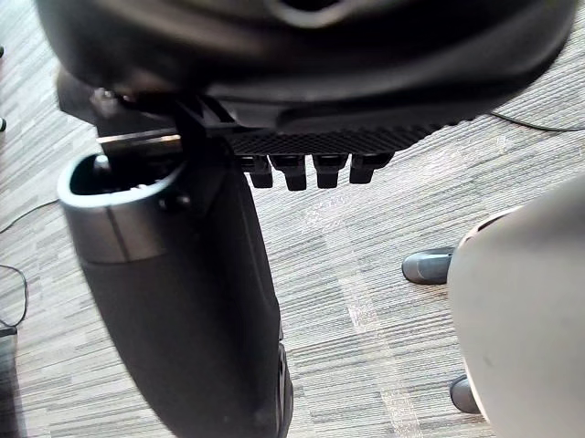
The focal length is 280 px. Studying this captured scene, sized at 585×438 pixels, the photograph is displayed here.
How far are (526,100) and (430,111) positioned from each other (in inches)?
24.90

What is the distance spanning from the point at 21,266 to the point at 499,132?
1537 mm

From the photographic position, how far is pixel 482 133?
1.710ft

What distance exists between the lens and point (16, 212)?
3.429ft

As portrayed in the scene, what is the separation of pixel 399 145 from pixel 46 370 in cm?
133.2

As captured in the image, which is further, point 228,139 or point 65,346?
point 65,346

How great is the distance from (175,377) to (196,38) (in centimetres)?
6.0

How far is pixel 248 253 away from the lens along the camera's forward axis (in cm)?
6.5

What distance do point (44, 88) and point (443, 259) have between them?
59.16 inches

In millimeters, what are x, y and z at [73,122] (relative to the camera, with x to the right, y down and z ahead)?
(-798, -358, 964)

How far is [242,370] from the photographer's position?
0.200ft

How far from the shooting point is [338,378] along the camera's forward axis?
1.894 ft

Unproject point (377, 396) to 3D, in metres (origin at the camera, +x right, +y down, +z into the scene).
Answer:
(0.157, 0.347, 0.550)

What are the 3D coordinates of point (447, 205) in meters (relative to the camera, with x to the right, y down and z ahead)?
(0.287, -0.034, 0.530)

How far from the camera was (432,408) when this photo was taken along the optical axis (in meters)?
0.52

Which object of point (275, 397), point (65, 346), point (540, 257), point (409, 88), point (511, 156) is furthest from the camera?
point (65, 346)

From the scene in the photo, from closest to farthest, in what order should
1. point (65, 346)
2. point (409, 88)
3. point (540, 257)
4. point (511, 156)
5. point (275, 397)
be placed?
1. point (409, 88)
2. point (275, 397)
3. point (540, 257)
4. point (511, 156)
5. point (65, 346)

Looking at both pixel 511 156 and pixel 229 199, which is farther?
pixel 511 156

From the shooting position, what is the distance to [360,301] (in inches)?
22.55

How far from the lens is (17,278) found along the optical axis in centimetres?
101.4

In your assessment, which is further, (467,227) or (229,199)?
(467,227)

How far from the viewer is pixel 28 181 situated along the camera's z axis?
3.386 feet

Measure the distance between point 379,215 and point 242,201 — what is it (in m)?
0.54
